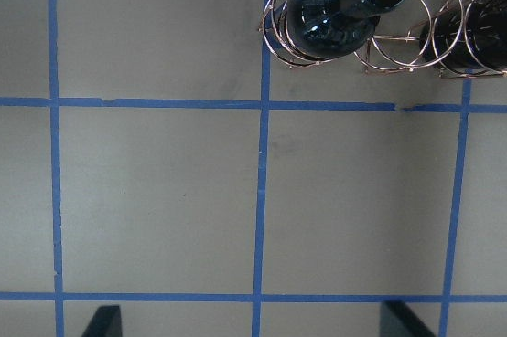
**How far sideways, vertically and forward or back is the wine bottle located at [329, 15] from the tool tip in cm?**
right: 6.8 centimetres, up: 14.6 centimetres, forward: 15.5 centimetres

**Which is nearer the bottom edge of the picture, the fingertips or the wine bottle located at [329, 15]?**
the fingertips

